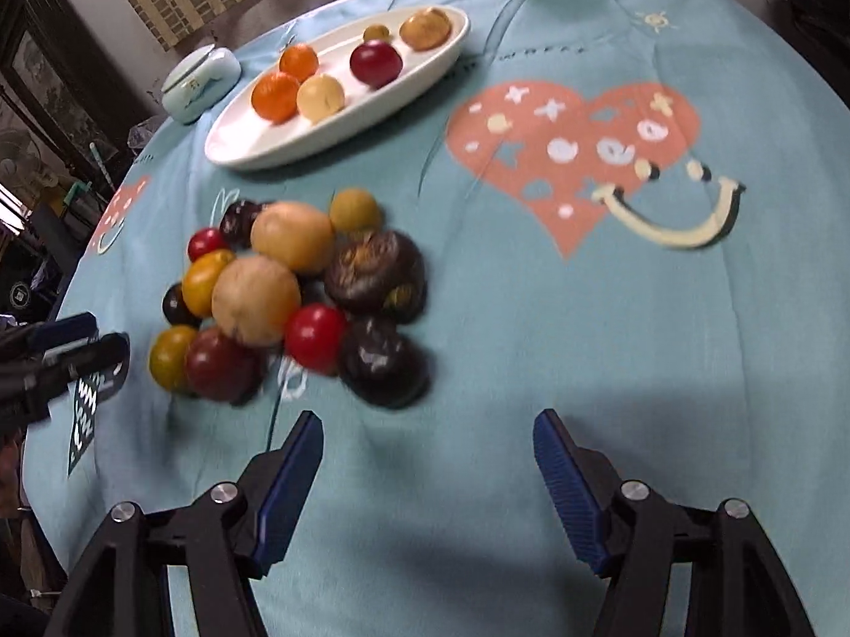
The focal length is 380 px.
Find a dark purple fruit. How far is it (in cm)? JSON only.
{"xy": [379, 363], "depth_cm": 13.4}
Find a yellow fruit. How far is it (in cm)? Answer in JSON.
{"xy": [355, 211], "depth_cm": 17.9}
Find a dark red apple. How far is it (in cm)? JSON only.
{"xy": [375, 61], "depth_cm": 22.8}
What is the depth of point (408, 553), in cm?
12.1
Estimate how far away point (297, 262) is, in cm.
17.4
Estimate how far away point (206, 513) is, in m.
0.064
